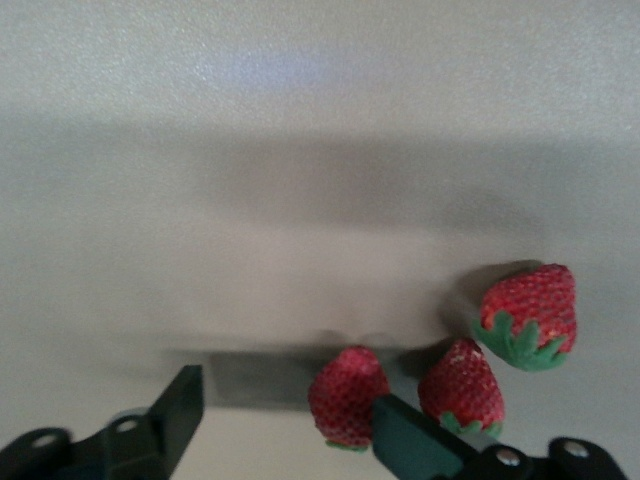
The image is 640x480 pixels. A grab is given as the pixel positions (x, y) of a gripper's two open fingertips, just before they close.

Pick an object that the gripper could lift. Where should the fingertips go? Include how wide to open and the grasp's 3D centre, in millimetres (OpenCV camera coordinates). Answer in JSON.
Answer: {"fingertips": [[433, 289], [590, 342]], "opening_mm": 66, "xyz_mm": [72, 28, 145]}

